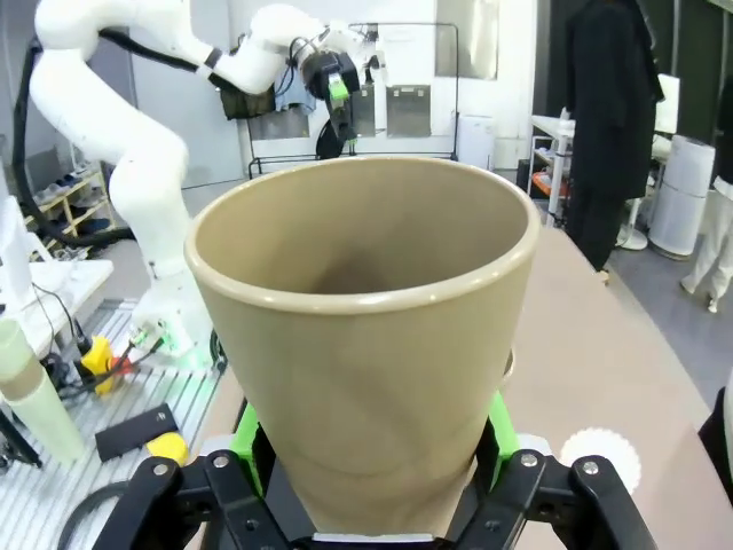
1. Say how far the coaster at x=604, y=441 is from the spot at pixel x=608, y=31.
193 cm
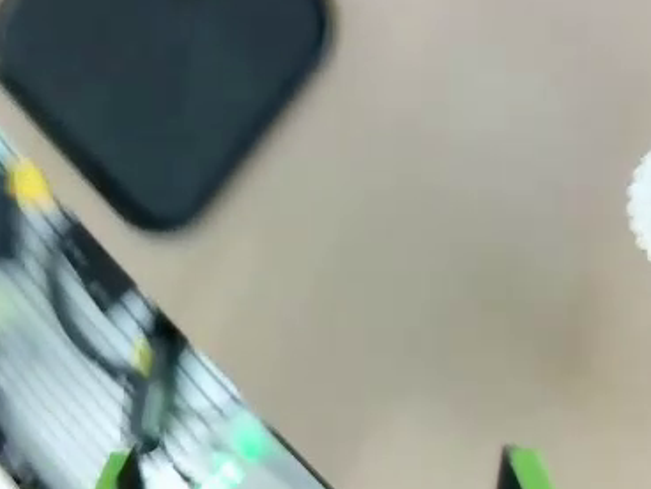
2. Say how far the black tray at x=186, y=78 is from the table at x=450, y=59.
21 cm
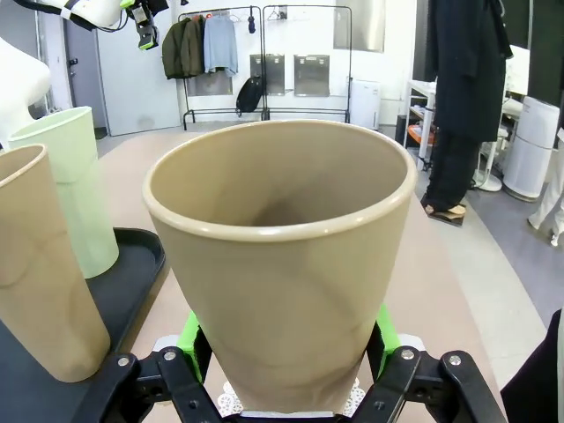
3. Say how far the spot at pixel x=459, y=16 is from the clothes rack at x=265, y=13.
252 cm
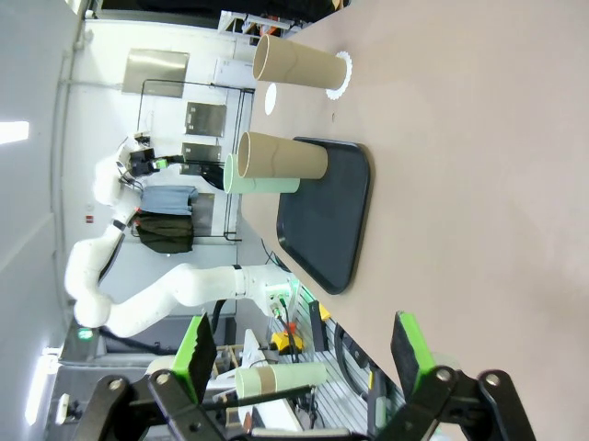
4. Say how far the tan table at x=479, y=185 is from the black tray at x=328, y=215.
33 cm
